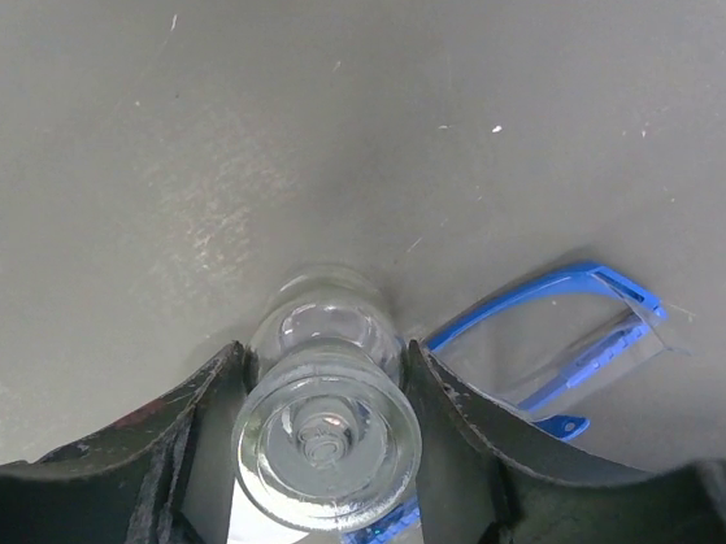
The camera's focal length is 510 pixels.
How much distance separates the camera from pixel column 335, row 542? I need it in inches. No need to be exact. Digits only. 8
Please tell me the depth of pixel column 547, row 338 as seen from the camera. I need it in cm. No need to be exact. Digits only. 19
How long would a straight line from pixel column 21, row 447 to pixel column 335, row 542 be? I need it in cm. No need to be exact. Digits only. 13
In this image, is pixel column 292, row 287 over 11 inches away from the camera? Nope.
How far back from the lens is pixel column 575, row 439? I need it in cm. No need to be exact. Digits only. 20
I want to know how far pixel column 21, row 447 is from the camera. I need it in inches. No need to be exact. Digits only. 7
